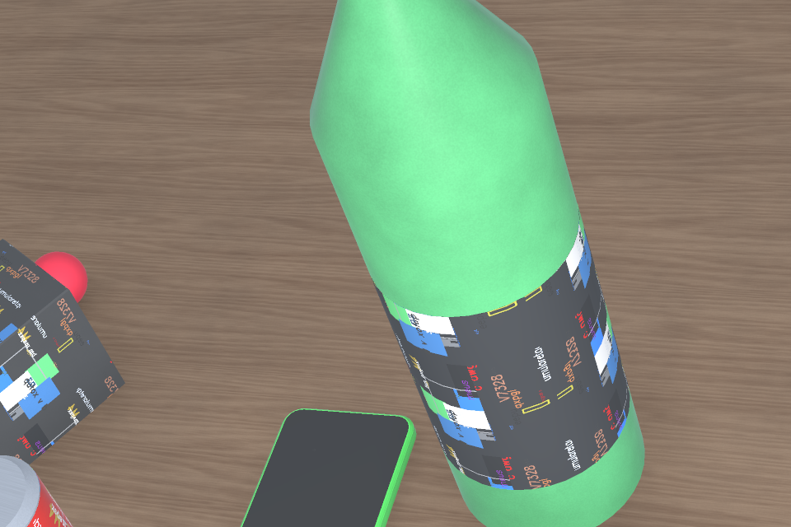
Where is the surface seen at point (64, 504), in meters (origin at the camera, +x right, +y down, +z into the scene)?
(-0.165, 0.121, 0.876)

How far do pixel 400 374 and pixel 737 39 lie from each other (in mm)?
280

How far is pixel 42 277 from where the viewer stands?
2.890 feet

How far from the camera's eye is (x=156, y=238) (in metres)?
0.995

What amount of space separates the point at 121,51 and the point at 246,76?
10.3 cm

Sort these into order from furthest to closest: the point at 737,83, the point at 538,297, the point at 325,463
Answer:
the point at 737,83 > the point at 325,463 > the point at 538,297

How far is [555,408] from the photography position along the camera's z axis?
2.366ft

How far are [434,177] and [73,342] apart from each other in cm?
32.5

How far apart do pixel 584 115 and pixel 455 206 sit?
0.350m

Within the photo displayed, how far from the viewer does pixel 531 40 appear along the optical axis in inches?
40.35

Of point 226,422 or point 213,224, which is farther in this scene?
point 213,224

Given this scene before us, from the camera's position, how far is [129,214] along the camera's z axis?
1.016m

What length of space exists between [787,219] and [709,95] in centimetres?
10.7

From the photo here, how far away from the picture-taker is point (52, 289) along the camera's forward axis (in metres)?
0.873

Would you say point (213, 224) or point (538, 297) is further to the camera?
point (213, 224)

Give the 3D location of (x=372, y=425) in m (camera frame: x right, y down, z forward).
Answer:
(-0.011, 0.078, 0.846)

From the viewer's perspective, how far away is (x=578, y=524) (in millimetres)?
775

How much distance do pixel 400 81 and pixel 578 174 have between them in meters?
0.341

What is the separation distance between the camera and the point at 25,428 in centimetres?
88.8

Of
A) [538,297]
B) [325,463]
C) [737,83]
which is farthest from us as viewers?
[737,83]

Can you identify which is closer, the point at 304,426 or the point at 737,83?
the point at 304,426

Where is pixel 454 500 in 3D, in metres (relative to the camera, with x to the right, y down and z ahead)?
(0.027, 0.110, 0.812)

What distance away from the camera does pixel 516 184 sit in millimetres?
640
